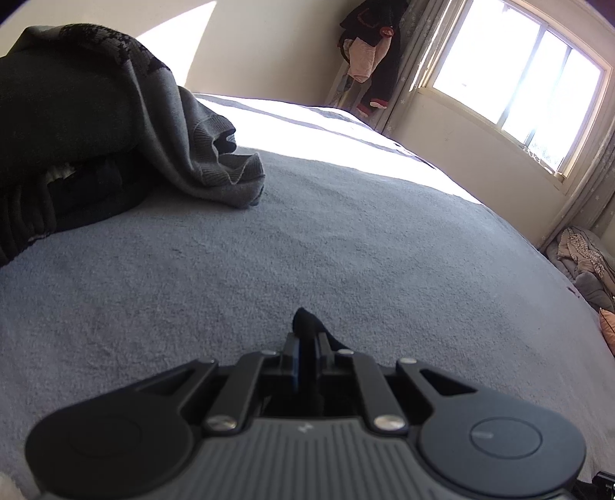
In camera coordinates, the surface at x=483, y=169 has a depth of 1.81 m.
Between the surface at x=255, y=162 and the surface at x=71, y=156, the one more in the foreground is the surface at x=71, y=156.
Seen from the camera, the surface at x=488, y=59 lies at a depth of 1.49 m.
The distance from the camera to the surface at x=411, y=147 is 2.05 m.
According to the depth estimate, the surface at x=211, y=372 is 0.08 m from the camera.
